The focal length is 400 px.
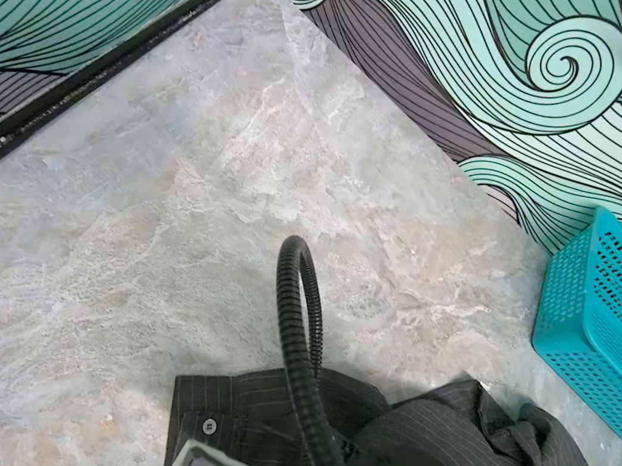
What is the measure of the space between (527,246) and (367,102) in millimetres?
357

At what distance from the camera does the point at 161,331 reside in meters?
0.349

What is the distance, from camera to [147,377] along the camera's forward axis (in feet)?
1.079

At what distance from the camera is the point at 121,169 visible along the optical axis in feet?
1.296

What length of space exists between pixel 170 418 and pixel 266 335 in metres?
0.113

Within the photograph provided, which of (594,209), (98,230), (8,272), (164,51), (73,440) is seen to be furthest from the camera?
(594,209)

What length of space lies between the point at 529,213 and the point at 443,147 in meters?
0.187

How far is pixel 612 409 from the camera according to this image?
0.562m

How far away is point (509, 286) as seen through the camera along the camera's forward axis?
0.618 metres

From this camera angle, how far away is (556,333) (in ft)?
1.784

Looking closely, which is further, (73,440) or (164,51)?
(164,51)

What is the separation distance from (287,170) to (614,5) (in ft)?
1.418

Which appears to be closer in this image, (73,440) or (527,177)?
(73,440)

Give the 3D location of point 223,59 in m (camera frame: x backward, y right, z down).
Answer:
(-0.516, -0.108, -0.197)

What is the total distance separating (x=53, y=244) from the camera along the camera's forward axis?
339mm

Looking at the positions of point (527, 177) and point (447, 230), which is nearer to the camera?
point (447, 230)

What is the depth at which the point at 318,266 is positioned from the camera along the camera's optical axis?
45.9cm

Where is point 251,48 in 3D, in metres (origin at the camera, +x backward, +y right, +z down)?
(-0.550, -0.078, -0.223)

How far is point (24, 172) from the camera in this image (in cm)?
35.2

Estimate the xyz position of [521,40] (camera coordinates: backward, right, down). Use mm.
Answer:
(-563, 283, -238)

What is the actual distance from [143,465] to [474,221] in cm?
55.0

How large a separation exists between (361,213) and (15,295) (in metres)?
0.372

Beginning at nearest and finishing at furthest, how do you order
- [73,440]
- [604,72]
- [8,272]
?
[73,440]
[8,272]
[604,72]
